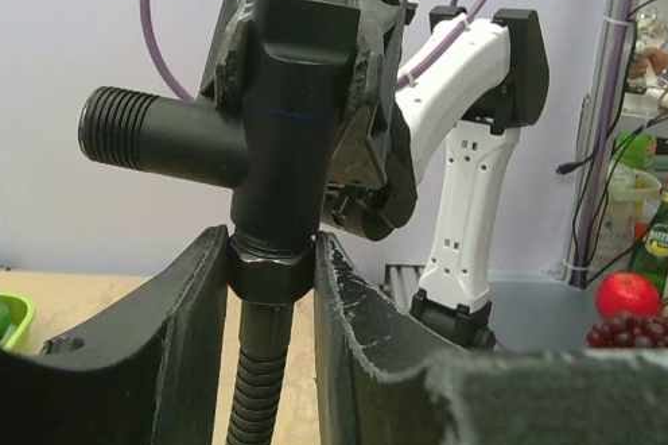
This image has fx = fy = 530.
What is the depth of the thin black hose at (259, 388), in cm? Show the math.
Actual size ≈ 1.3 cm
Endpoints: (235, 385), (280, 391)
Size in the image = √((280 − 235)² + (391 − 385)²) = 45 px
Distance = focal length × actual size ÷ size in the image = 530 × 1.3 ÷ 45 = 15.3 cm
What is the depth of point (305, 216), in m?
0.132
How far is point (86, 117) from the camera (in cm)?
12.6
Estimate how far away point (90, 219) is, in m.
0.926
